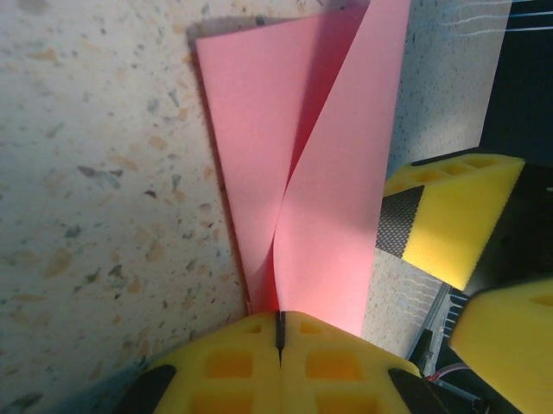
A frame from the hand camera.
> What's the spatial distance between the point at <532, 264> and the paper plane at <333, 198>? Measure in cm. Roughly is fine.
around 10 cm
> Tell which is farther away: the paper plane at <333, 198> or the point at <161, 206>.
the paper plane at <333, 198>
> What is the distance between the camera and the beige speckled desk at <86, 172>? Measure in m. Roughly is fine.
around 0.05 m
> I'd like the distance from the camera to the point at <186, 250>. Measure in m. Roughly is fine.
around 0.07 m
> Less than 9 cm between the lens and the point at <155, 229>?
yes
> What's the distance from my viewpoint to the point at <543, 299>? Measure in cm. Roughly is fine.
around 7 cm
